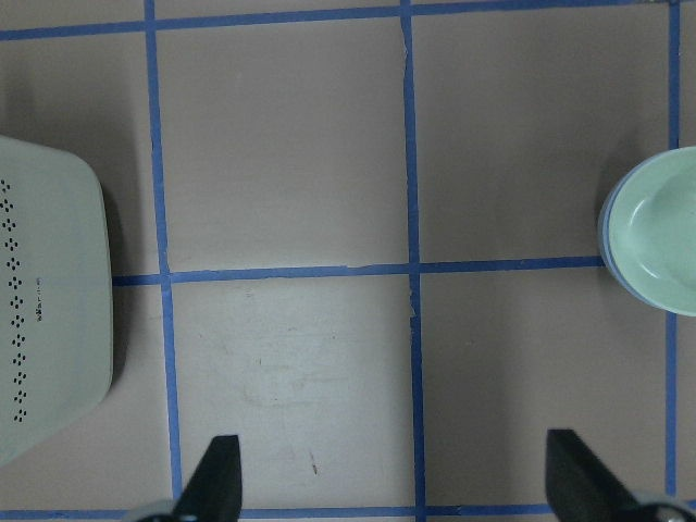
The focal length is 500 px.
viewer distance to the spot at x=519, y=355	482 millimetres
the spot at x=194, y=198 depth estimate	484 millimetres
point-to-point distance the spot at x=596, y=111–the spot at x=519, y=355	238 millimetres
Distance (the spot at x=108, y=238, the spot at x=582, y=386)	470 millimetres
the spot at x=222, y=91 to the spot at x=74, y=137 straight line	150 millimetres
